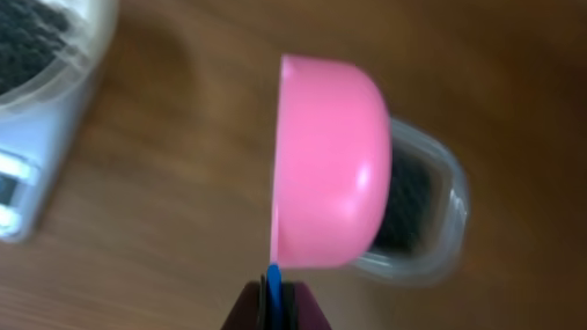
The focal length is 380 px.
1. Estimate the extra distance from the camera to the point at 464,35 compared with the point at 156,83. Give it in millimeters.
115 millimeters
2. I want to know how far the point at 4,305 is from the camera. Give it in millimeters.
281 millimeters
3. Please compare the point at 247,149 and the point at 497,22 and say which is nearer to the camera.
the point at 247,149
